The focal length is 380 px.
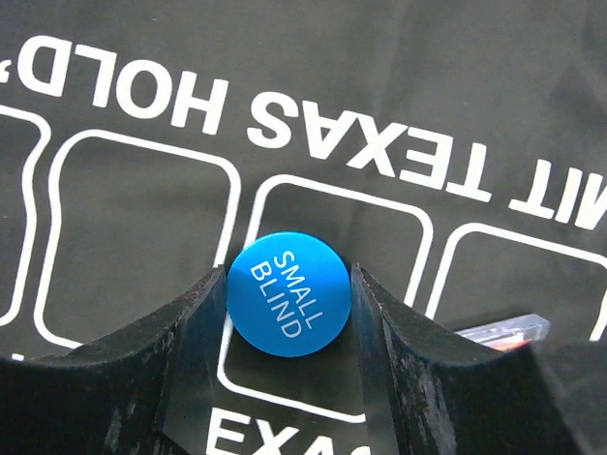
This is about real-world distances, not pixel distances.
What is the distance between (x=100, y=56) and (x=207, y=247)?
88 millimetres

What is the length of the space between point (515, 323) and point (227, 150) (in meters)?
0.137

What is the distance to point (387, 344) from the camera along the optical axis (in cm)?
8.7

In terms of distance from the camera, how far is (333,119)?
15.1 cm

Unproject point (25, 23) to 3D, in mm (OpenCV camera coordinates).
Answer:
(-111, -82, 151)

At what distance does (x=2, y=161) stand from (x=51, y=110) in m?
0.030

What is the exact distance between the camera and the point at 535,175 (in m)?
0.150

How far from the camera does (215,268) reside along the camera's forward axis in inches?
5.73

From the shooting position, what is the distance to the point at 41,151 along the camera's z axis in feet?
0.508

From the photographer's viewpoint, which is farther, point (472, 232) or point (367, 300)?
point (472, 232)

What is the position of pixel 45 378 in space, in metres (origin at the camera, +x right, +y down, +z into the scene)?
(-0.030, 0.018, 0.044)

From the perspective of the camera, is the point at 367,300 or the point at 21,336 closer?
the point at 367,300

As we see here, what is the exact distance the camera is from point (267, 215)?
154 mm

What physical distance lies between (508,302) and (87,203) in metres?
0.178

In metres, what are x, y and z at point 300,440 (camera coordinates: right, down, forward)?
(-0.001, 0.092, 0.162)

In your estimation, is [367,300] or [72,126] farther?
[72,126]

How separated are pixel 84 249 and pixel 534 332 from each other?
0.620ft

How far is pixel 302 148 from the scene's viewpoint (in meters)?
0.152

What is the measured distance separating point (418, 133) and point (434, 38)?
0.122 feet

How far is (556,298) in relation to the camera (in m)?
0.154

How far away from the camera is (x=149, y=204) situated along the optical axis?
0.155 meters
